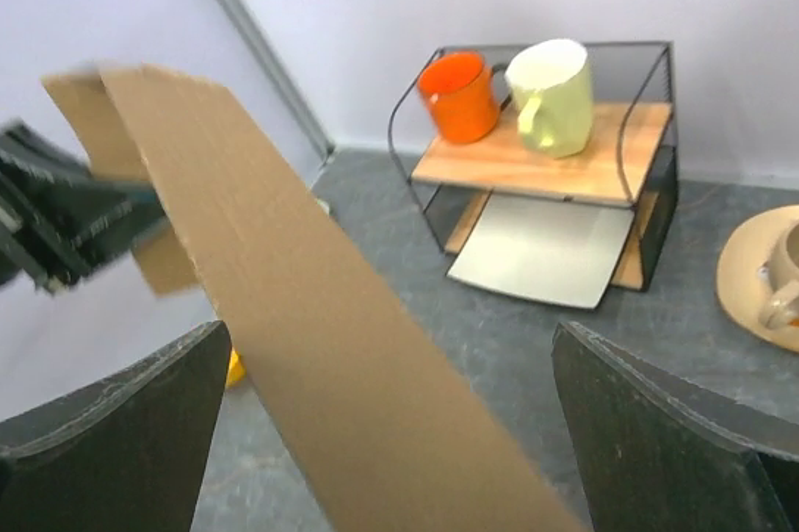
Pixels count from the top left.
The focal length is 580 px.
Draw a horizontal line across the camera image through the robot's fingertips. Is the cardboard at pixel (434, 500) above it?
No.
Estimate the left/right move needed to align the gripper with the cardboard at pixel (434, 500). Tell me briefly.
Close to 0.4 in right.
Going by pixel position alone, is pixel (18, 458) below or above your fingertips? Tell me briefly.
Pixel (18, 458) appears below the fingertips in the picture.
